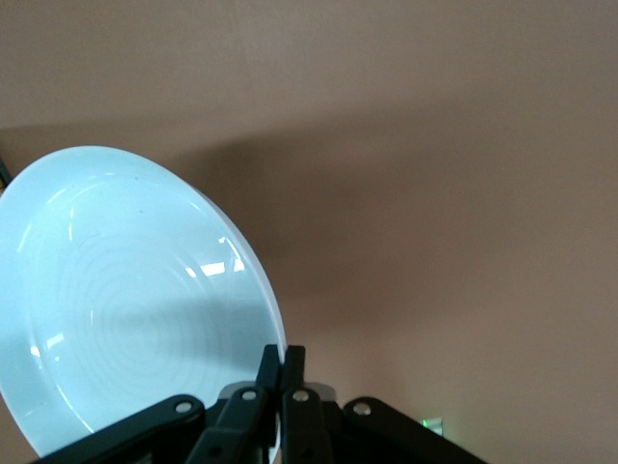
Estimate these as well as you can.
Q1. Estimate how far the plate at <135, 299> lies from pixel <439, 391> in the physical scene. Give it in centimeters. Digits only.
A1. 52.2

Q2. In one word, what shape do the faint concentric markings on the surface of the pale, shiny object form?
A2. Circles

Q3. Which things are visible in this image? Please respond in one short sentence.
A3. A white plate, a black gripper, a brownish surface and a small, partly hidden object with a green glow are visible.

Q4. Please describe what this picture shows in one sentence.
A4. A black gripper is closed at the rim of a glossy white plate, which casts a soft shadow on a plain brownish surface.

